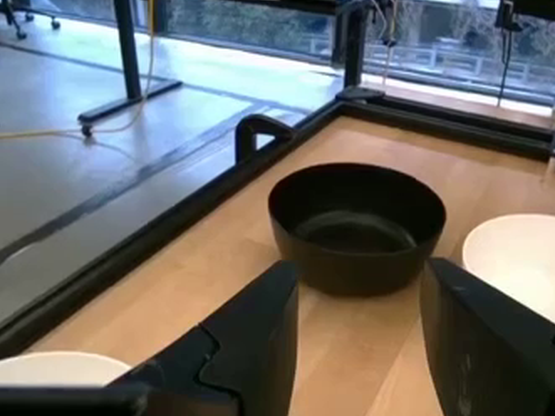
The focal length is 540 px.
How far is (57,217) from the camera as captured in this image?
2173mm

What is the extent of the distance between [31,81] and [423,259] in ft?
11.83

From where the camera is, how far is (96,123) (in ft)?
9.80

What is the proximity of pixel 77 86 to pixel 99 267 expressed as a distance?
3279 mm

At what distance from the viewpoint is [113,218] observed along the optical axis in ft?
7.15

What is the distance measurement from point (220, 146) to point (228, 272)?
2.33 meters

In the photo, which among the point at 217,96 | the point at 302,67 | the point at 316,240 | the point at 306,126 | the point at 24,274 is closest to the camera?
the point at 316,240

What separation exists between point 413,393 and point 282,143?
391mm

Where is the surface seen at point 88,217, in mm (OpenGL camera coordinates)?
(-741, -35, -2189)

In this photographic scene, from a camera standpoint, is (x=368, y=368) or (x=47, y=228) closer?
(x=368, y=368)

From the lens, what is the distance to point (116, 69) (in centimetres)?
372.6

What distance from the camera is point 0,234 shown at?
208.0 cm

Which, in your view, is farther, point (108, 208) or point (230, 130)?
point (230, 130)

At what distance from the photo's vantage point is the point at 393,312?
1.453 feet

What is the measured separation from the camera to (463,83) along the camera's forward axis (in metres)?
3.19

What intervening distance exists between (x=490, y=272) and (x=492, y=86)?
300.3 centimetres

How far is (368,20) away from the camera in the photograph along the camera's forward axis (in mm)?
2334

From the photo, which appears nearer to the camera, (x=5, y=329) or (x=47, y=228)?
(x=5, y=329)

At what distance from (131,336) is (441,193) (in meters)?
0.38

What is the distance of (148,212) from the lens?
222.0 centimetres

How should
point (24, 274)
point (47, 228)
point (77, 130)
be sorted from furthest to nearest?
1. point (77, 130)
2. point (47, 228)
3. point (24, 274)

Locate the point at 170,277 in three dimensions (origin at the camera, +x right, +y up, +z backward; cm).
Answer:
(-9.3, -6.0, -48.3)

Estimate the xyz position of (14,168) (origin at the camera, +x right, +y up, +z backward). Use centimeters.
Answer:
(-118.9, 18.1, -253.1)
